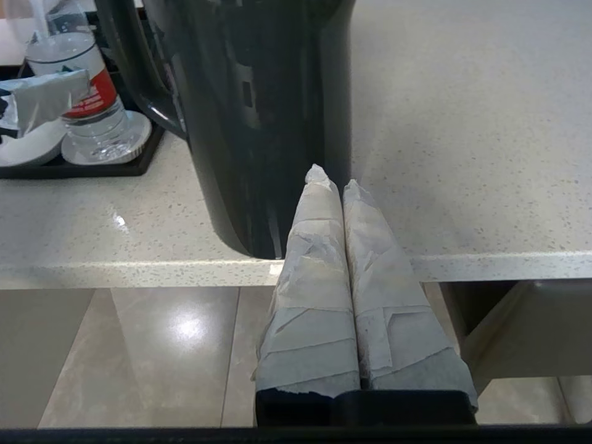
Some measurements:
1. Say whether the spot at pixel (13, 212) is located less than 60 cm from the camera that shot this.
Yes
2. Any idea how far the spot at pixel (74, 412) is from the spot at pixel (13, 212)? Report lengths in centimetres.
Around 99.1 cm
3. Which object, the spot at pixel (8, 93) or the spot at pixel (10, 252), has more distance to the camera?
The spot at pixel (10, 252)
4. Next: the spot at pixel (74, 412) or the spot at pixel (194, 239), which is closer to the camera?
The spot at pixel (194, 239)
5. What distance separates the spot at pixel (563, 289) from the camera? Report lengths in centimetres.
Around 34.9 cm
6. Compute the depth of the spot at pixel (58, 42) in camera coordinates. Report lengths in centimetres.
Around 35.2 cm
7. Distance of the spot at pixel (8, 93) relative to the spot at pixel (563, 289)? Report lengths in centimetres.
Around 44.3 cm
